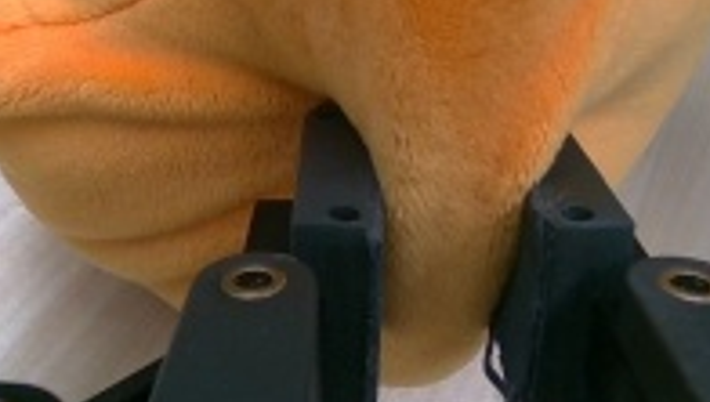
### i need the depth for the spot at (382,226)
83 millimeters

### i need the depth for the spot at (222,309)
69 millimeters

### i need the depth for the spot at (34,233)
161 millimeters

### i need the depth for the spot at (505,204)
86 millimeters

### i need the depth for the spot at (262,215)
91 millimeters

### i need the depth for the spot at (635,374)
71 millimeters

